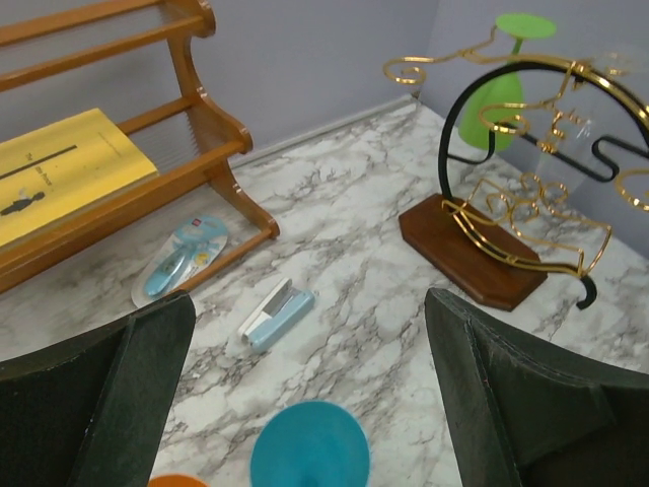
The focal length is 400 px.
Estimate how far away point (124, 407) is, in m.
0.10
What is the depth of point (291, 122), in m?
0.74
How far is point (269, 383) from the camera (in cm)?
46.6
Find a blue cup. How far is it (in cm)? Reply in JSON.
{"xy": [314, 445], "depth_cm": 32.4}
